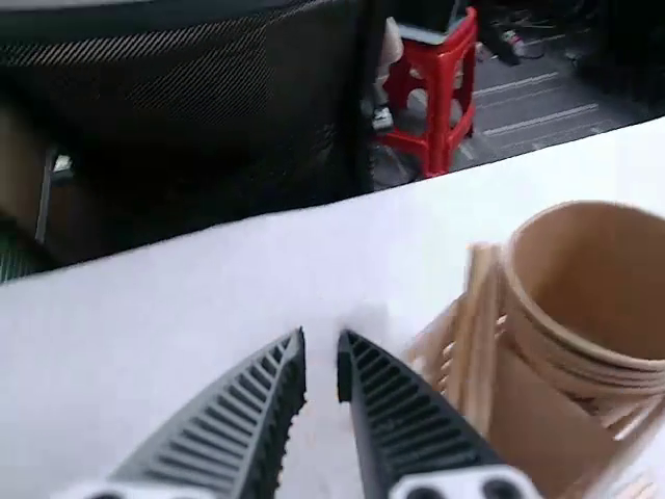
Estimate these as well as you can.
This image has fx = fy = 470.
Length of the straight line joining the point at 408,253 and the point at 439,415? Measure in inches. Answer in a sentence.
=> A string stretched from the point at 408,253 to the point at 439,415 would measure 11 in.
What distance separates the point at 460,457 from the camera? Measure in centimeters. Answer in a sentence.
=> Seen from the camera, the point at 460,457 lies at a depth of 8 cm.
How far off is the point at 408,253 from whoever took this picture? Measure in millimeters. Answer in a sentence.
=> The camera is separated from the point at 408,253 by 364 mm.
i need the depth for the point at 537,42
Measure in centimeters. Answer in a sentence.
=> From the viewpoint of this photo, the point at 537,42 is 162 cm away.
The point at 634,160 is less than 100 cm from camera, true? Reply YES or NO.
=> YES
